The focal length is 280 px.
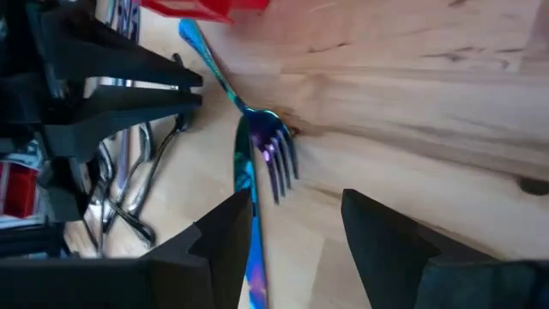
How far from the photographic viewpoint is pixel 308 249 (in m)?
0.15

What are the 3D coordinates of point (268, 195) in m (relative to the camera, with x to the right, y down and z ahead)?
(-0.003, 0.026, 0.173)

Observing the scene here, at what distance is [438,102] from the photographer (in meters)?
0.11

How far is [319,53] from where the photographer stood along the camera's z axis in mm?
154

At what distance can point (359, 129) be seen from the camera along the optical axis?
0.14m

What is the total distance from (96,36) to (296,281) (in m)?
0.18

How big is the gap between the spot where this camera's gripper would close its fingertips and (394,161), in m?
0.05

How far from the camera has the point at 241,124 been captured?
0.631 feet

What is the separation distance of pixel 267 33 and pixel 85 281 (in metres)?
0.18

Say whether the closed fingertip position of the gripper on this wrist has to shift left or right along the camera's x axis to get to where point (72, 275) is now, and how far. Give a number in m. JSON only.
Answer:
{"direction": "left", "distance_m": 0.035}

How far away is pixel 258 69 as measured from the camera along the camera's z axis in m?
0.18

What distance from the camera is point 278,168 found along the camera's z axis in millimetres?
167

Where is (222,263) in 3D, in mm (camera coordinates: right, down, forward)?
(-12, 26, 65)

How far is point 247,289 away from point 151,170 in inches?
6.16

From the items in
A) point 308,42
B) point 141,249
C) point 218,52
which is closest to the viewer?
point 308,42

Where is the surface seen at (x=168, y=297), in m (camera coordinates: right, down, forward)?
(-0.015, 0.020, 0.039)

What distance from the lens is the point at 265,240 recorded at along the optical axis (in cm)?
17.2

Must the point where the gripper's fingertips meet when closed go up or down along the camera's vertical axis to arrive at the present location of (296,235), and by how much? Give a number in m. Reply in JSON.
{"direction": "down", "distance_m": 0.028}

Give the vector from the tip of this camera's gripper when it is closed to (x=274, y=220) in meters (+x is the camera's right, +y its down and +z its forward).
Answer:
(-0.010, 0.022, 0.059)

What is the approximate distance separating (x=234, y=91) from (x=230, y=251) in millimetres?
146

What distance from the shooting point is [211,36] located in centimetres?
22.4

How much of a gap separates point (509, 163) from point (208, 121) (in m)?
0.18

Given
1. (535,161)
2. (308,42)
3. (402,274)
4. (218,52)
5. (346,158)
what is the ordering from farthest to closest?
(218,52) → (308,42) → (346,158) → (535,161) → (402,274)

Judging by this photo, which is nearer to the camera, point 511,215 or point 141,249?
point 511,215

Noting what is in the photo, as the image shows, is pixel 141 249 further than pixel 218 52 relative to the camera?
Yes

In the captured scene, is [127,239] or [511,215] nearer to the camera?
[511,215]

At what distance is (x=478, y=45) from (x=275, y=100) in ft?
0.34
